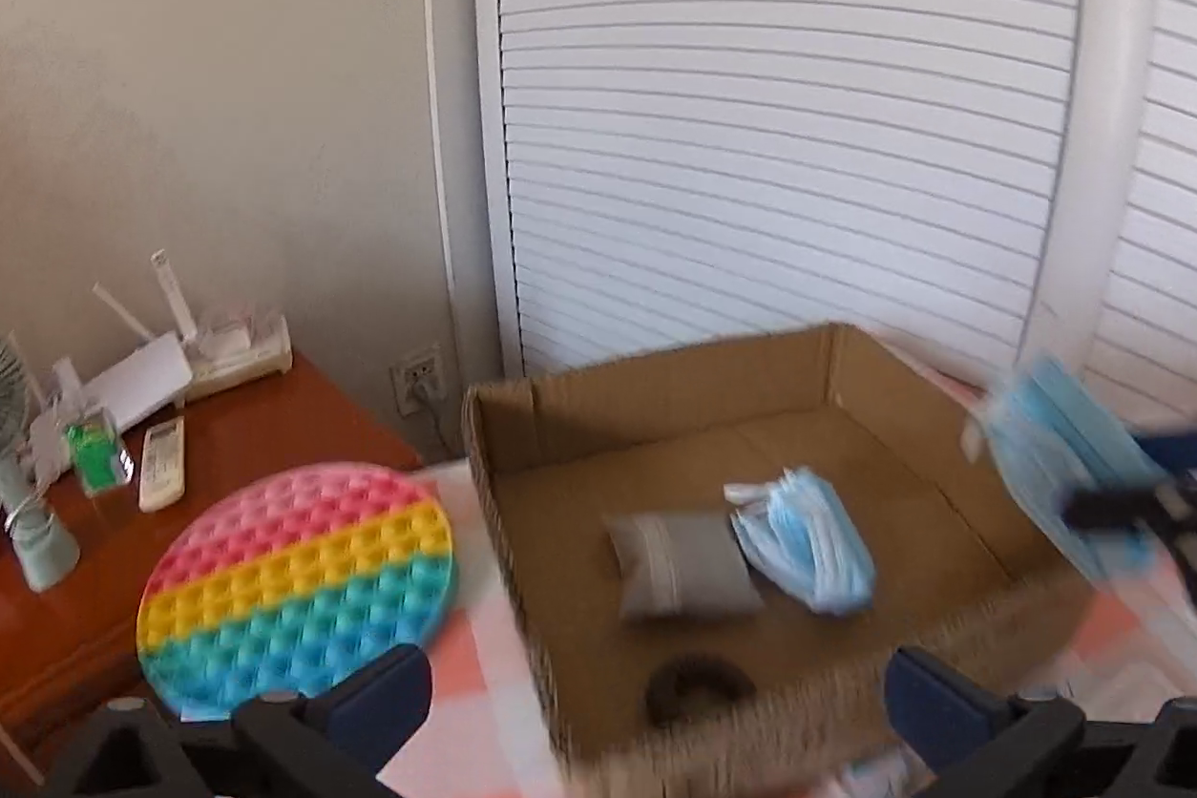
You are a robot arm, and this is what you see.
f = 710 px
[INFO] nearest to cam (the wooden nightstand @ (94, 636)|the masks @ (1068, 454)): the masks
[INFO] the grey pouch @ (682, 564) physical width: 6.0 cm
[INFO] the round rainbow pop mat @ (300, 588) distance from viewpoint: 34.5 cm
